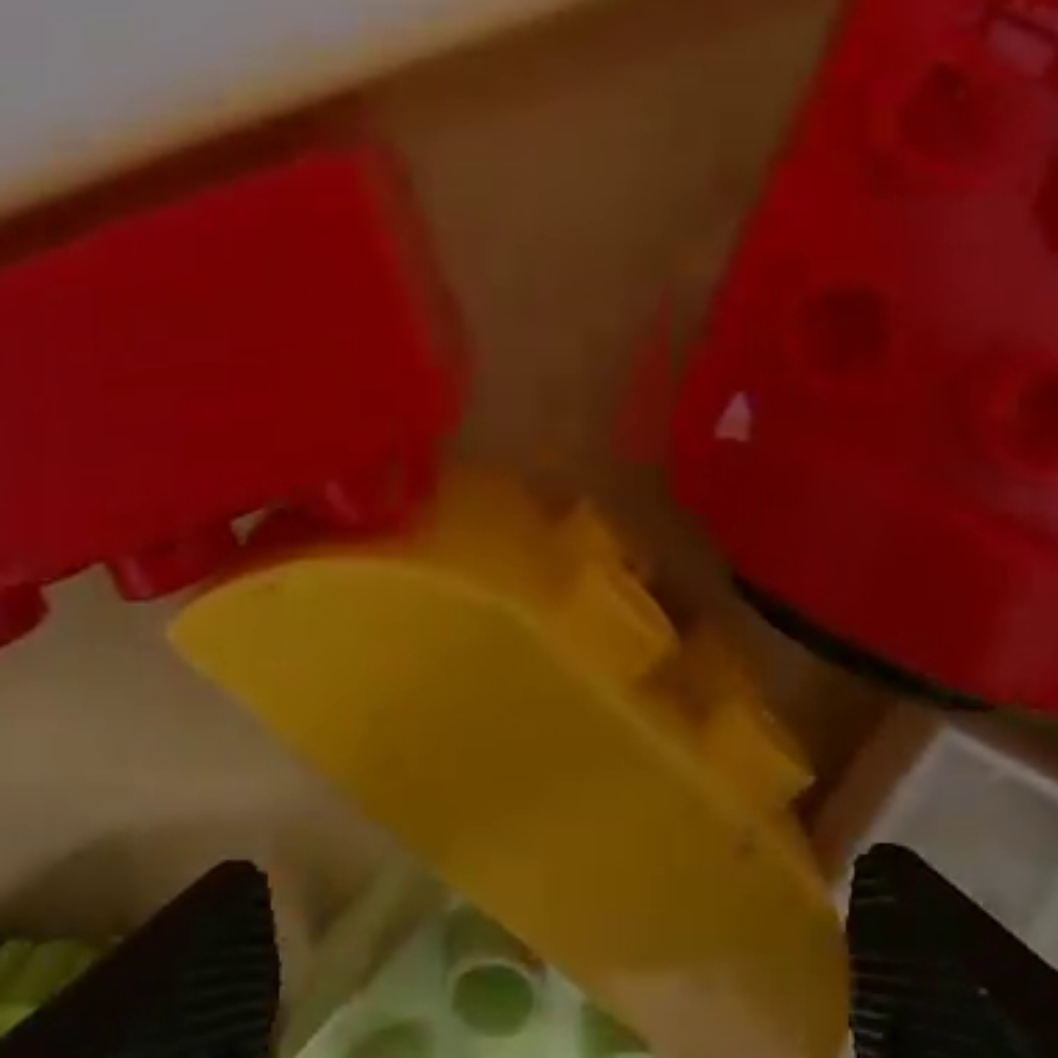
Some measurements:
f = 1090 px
Query: Would a ruler show the yellow block as wider than 1cm? Write 1 for yes and 0 for no.
Result: 1
